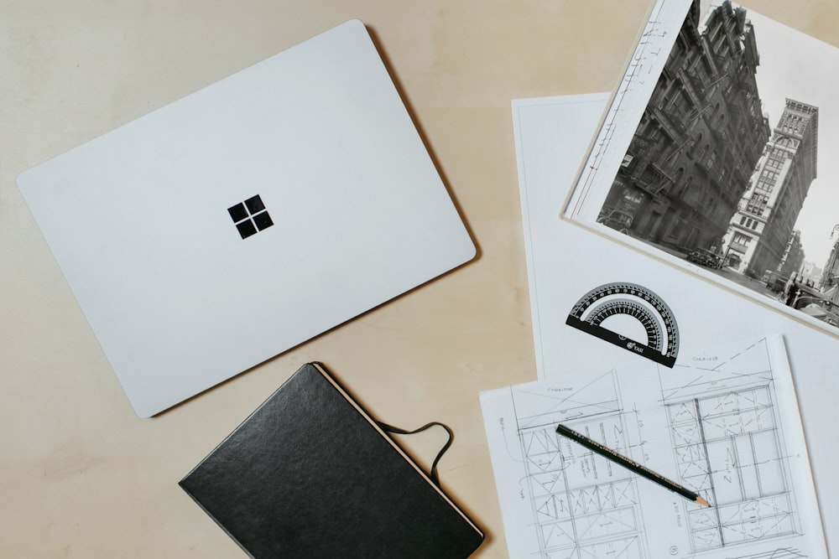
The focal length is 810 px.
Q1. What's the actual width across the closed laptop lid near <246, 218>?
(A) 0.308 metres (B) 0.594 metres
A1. (A) 0.308 metres

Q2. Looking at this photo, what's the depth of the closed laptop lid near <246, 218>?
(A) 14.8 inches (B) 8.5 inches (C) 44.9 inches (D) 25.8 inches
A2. (D) 25.8 inches

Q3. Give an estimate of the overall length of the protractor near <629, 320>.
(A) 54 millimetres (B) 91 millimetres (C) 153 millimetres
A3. (B) 91 millimetres

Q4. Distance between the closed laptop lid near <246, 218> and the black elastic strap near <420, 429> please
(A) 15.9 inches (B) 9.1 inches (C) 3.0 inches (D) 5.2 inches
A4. (B) 9.1 inches

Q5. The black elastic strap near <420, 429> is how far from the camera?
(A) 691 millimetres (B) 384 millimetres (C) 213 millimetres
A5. (A) 691 millimetres

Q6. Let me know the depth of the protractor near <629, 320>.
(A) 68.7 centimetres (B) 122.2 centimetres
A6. (A) 68.7 centimetres

